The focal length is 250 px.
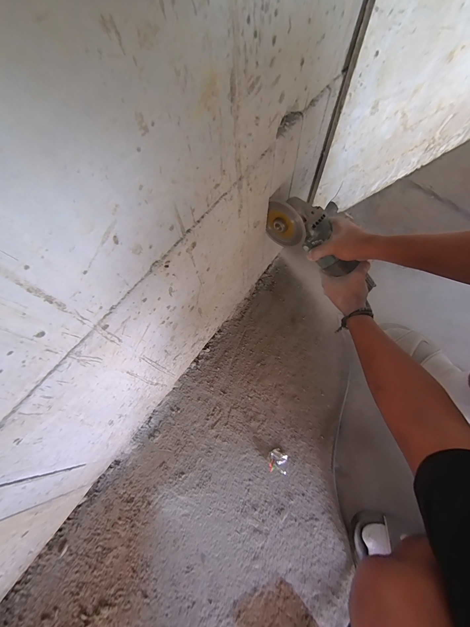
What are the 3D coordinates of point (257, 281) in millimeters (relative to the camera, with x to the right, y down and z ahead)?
(62, -87, 678)

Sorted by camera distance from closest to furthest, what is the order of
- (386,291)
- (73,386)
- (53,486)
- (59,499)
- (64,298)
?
(64,298) → (73,386) → (53,486) → (59,499) → (386,291)

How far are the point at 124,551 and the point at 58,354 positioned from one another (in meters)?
0.468

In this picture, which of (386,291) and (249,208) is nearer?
(249,208)

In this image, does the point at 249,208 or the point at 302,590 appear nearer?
the point at 249,208

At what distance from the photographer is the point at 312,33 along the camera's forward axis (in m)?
0.284

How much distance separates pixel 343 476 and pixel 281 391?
19.7cm

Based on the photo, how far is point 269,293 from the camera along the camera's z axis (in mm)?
666

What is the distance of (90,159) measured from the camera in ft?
0.544

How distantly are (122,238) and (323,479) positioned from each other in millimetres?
560

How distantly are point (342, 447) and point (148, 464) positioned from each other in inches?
16.05

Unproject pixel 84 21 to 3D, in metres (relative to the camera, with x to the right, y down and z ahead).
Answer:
(-0.076, -0.148, 0.128)

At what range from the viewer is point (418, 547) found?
0.232 meters

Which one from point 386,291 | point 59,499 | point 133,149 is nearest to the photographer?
point 133,149

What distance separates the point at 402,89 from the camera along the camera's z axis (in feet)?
1.618

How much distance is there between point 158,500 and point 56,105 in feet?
1.998

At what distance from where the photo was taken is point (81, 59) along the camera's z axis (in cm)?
13.4

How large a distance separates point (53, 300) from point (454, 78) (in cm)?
89.8

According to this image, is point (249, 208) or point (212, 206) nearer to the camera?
point (212, 206)

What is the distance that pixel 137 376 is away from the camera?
398 mm

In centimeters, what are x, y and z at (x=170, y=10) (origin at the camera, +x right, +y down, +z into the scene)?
(-4.0, -18.9, 15.7)

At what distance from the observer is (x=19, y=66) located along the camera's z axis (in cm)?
11.8

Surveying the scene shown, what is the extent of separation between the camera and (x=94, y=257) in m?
0.211
